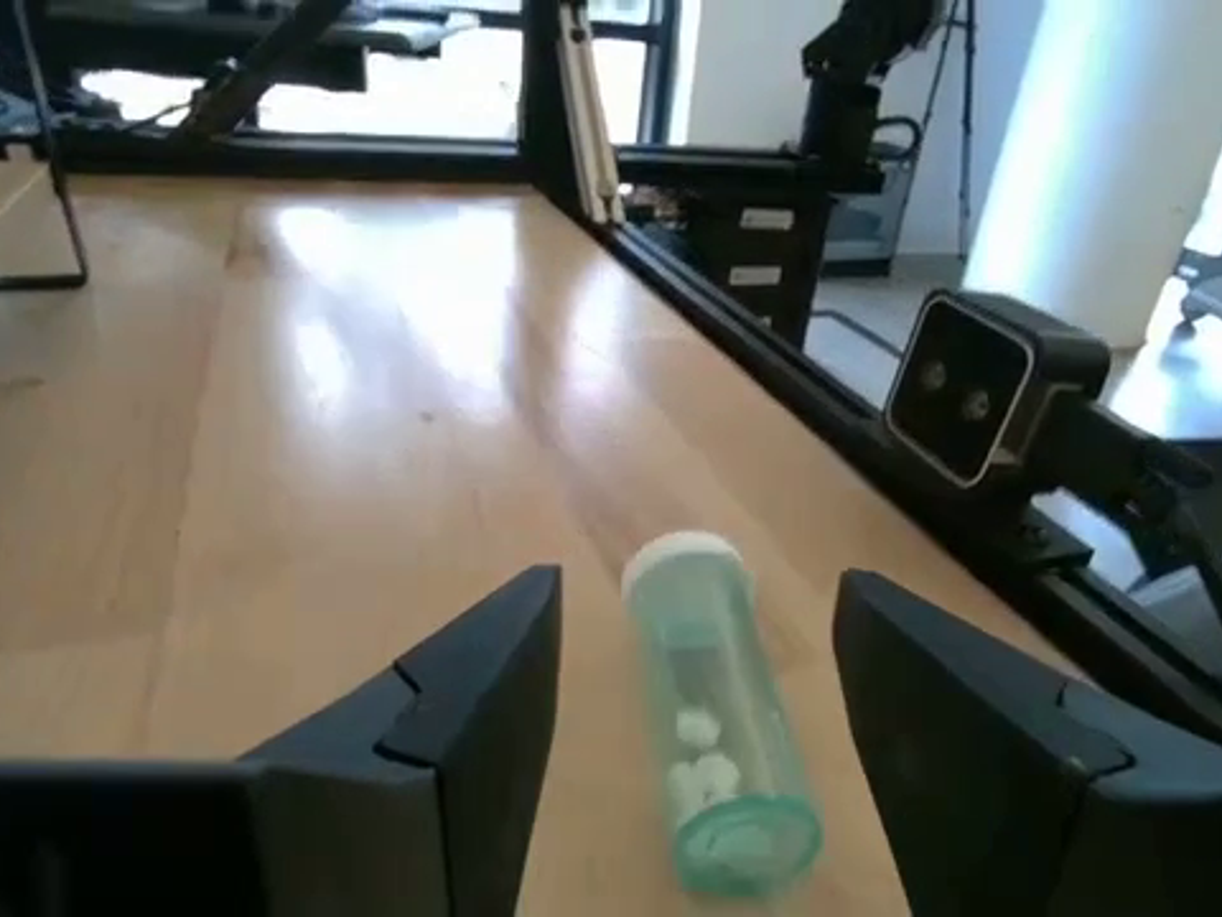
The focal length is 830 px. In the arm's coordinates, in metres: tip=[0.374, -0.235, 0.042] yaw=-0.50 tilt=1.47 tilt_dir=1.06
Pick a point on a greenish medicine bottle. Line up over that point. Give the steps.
Greenish medicine bottle: pixel (742, 818)
Going straight down, the gripper lands at: (663, 826)
Error right in the image ≈ 0.011 m
Error up in the image ≈ -0.002 m
Image right, in the arm's axes = (cos(yaw), sin(yaw)) = (cos(-0.50), sin(-0.50)) = (0.878, -0.479)
Image up, in the arm's axes = (-sin(yaw), cos(yaw)) = (0.479, 0.878)
Move = error right × image right + error up × image up = 0.011 × (0.878, -0.479) + (-0.002) × (0.479, 0.878) = (0.009, -0.007) m
Target = tip + move = (0.374, -0.235) + (0.009, -0.007) = (0.383, -0.242) m
Distance to move = √(0.009² + (-0.007)²) = 0.011 m
Lined up before moving (within 0.02 m)? 0.011 < 0.02, so yes
